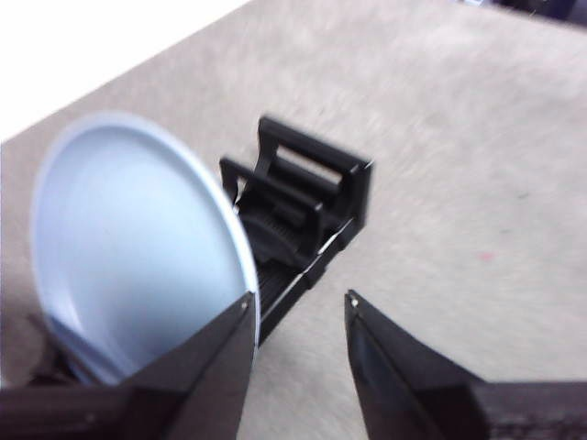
The gap between the jaw tips and the blue plate at (x=138, y=243) is about 18 centimetres.
